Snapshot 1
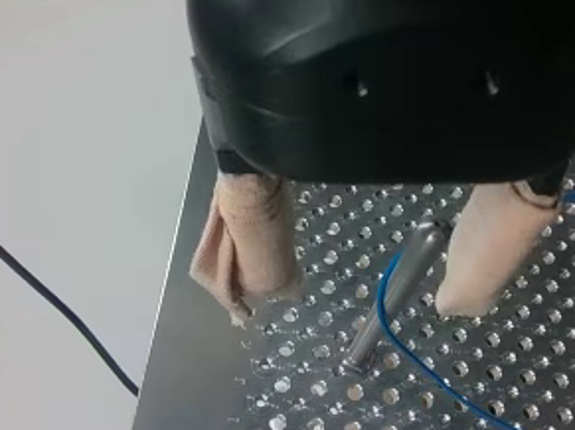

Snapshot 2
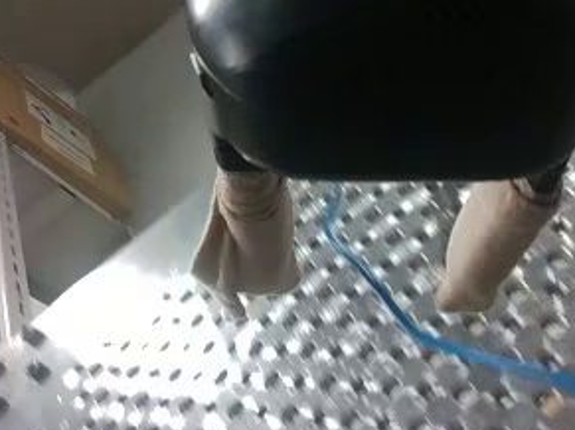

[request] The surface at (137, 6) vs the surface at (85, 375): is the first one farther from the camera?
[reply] Yes.
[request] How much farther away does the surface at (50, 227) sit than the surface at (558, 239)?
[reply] 128.2 cm.
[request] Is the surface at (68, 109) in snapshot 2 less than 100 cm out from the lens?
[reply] No.
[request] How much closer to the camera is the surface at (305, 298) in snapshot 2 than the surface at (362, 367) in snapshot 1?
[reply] 5.9 cm.
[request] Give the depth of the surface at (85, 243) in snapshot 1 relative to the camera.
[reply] 36.1 cm.
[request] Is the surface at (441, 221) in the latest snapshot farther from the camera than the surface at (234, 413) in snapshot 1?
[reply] No.
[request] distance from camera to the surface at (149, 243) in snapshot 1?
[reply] 36.3 cm.
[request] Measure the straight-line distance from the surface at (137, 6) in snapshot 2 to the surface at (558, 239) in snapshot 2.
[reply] 232.8 cm.
